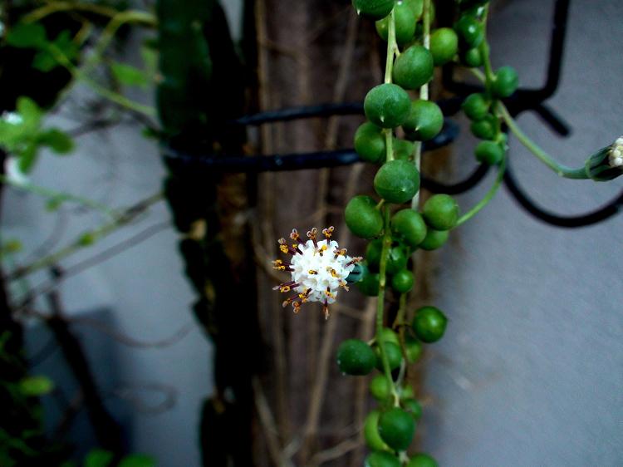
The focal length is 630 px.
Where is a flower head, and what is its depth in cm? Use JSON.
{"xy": [314, 269], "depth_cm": 9.8}
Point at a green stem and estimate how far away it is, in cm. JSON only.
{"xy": [381, 302], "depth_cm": 10.1}
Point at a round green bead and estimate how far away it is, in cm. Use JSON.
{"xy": [387, 105], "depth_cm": 9.1}
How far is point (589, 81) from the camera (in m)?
0.142
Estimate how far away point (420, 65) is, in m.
0.096
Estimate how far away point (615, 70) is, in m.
0.131
